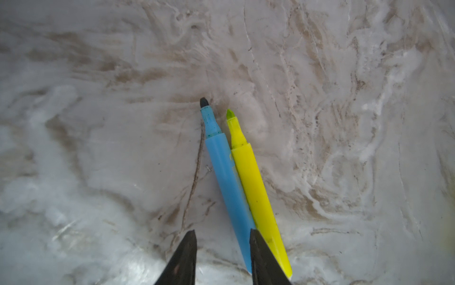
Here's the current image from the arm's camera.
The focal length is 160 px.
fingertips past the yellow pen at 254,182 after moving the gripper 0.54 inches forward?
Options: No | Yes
No
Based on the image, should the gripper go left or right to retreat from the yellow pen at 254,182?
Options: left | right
left
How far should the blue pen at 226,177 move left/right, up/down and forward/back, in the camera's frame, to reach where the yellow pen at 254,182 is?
0.8 inches to the right, 0.1 inches down, 0.1 inches forward
